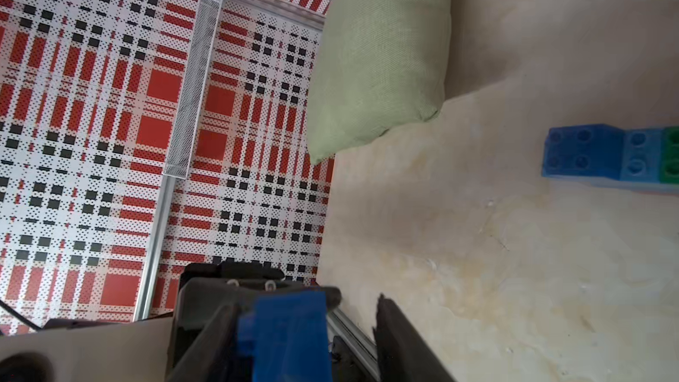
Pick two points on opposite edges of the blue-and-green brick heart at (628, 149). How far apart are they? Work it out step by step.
Physical size ≈ 3.3 cm
Opposite edges: (628, 130), (628, 185)
Apparent size = 185 - 130 = 55 px
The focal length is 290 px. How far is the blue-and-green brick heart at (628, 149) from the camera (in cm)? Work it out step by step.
Distance = focal length * physical size / apparent size = 290 * 3.3 / 55 = 17.4 cm
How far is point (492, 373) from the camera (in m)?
0.309
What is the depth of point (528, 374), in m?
0.278
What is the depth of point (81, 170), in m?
0.674
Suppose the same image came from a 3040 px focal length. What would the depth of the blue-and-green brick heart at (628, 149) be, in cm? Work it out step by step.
Distance = focal length * physical size / apparent size = 3040 * 3.3 / 55 = 182.4 cm
